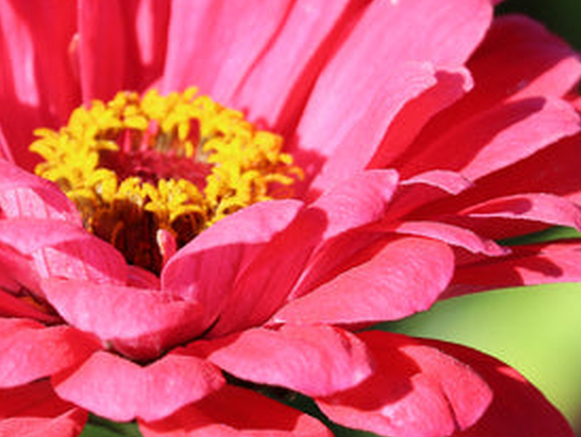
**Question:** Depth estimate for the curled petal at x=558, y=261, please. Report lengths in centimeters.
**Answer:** It's about 23.1 centimeters away.

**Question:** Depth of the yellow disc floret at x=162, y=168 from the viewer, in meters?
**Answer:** About 0.268 meters from the camera.

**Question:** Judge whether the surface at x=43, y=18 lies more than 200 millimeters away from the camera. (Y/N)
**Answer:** Y

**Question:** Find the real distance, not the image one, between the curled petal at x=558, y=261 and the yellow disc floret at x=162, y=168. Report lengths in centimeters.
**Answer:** I'd say 4.9 centimeters.

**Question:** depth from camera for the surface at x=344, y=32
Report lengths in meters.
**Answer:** Depth: 0.264 meters.

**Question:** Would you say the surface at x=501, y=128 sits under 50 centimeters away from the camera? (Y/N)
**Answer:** Y

